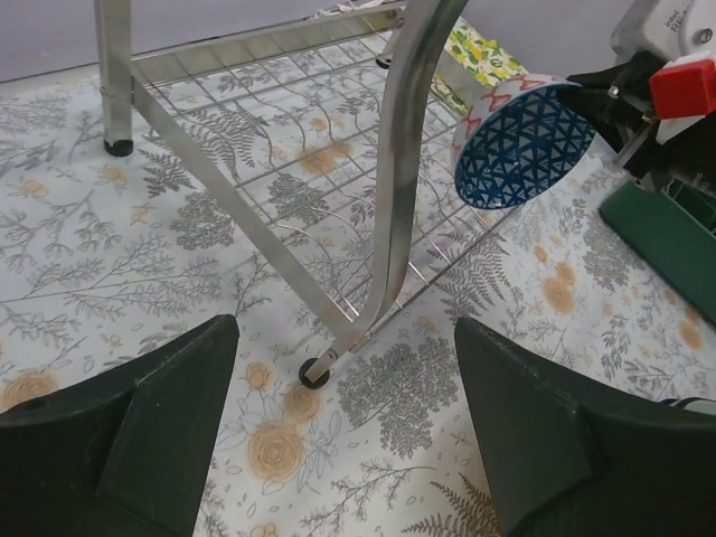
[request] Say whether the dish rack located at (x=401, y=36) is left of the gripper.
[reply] no
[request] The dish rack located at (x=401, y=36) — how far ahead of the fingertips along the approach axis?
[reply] The dish rack located at (x=401, y=36) lies ahead of the gripper tips, along the gripper axis, by 80 mm.
